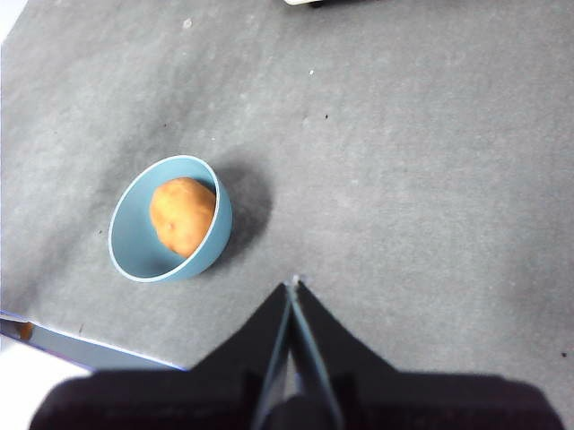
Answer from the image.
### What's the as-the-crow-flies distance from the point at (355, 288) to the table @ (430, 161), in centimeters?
12.1 centimeters or so.

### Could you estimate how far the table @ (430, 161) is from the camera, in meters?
Depth: 0.331 meters.

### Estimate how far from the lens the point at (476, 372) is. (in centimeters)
The depth is 26.2 centimeters.

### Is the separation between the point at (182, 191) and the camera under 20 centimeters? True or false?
false

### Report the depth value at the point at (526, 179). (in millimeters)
Somewhere near 295 millimeters.

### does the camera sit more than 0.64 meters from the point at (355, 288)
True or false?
false

